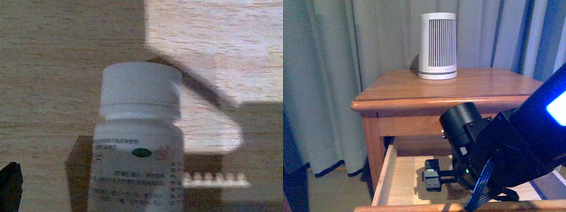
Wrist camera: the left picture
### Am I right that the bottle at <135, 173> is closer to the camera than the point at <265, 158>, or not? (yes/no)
yes

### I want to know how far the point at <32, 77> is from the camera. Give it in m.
I'd say 0.128 m.

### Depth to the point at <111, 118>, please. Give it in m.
Roughly 0.103 m.

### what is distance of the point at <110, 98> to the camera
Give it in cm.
It's 10.5 cm away.

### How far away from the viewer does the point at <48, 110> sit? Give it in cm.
12.5 cm or so.

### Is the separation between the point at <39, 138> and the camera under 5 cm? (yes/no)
no

